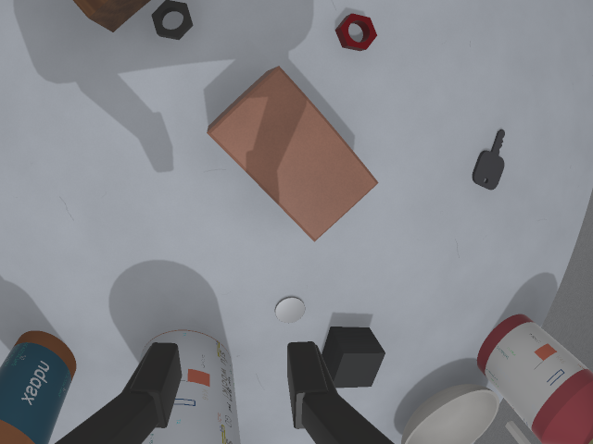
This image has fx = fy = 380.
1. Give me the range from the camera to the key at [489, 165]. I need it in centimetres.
Maybe 24.2 centimetres.
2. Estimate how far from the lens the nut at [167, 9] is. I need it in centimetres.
Close to 16.6 centimetres.
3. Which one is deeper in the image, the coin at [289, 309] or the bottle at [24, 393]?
I think the coin.
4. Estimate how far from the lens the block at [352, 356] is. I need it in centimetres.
It's roughly 23.4 centimetres from the lens.
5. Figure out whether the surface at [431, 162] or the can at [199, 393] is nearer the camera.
That's the can at [199, 393].
